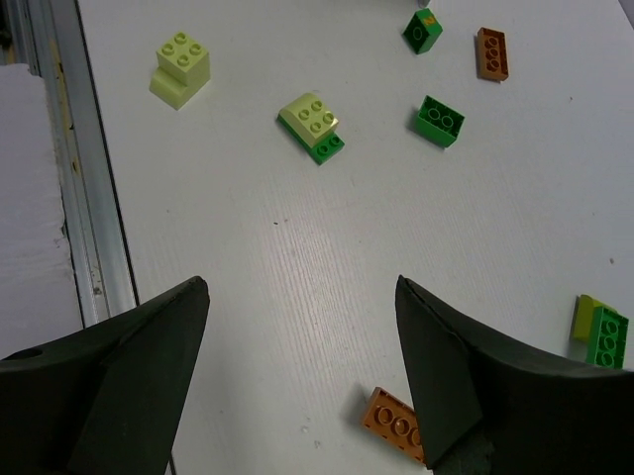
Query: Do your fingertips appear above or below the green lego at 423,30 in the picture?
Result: The fingertips appear below the green lego at 423,30 in the picture.
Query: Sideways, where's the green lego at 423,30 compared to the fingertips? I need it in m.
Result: Looks like 0.121 metres to the right.
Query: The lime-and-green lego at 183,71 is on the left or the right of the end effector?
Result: My answer: left.
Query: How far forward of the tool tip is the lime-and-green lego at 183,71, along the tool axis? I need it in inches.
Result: 9.4 inches forward.
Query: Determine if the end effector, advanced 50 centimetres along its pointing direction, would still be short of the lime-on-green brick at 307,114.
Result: No
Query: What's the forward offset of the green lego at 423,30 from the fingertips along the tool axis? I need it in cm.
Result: Roughly 37.0 centimetres.
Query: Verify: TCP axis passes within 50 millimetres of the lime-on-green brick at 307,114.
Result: No
